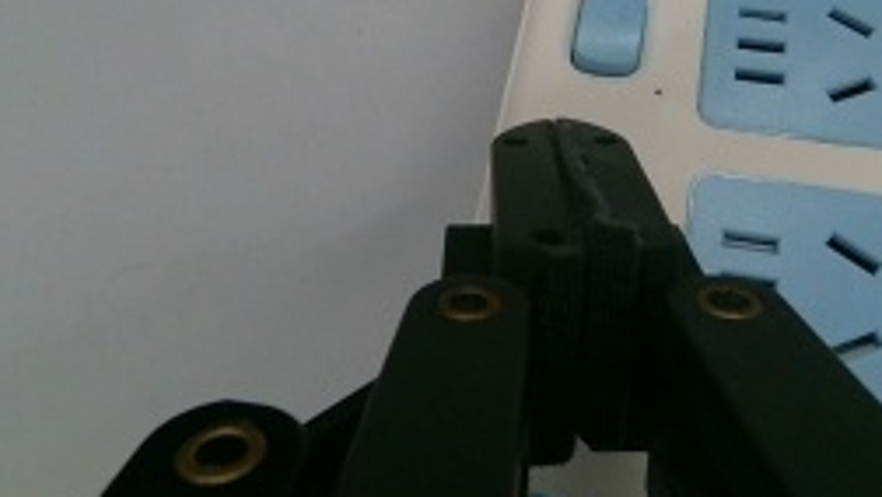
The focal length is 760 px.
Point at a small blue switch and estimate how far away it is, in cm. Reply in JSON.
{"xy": [607, 26], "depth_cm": 12.9}
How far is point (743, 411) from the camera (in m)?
0.060
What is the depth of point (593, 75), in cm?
12.8
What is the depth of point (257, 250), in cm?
15.0
